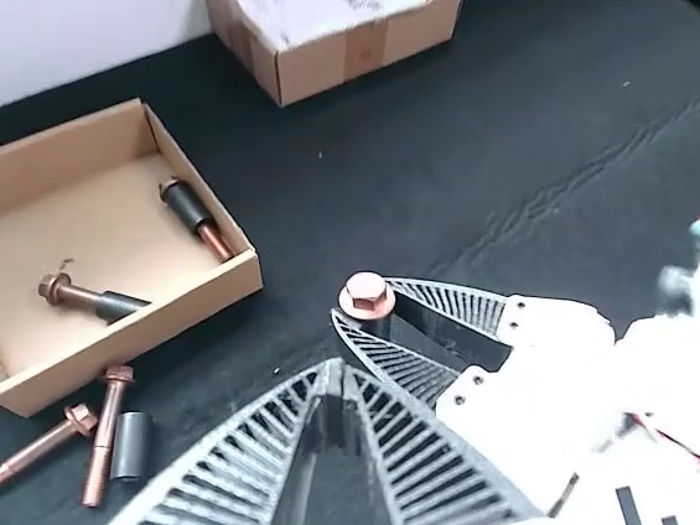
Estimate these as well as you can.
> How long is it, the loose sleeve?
Around 39 mm, longest side.
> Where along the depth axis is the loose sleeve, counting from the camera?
Roughly 315 mm from the viewpoint.
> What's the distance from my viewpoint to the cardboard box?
Approximately 354 mm.
